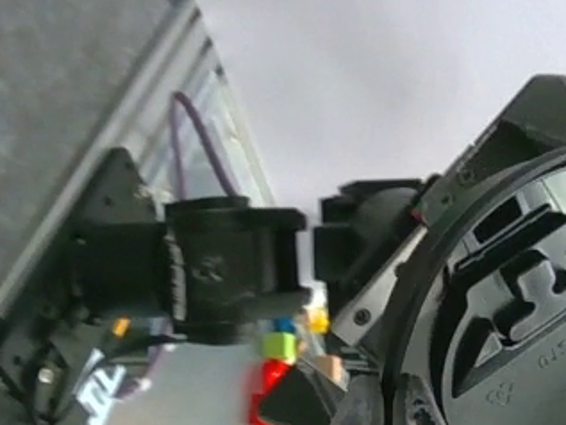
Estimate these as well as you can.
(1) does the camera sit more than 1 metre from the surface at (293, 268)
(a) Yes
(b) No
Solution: b
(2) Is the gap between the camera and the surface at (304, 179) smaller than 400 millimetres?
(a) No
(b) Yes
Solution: a
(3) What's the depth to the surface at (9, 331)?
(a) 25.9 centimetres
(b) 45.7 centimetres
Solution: b
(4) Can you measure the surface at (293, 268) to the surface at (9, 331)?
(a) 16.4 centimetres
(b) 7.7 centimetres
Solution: a
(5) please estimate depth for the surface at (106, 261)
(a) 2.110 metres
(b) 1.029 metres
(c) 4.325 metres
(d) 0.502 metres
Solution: d
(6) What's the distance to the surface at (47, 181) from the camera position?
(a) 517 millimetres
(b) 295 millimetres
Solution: a
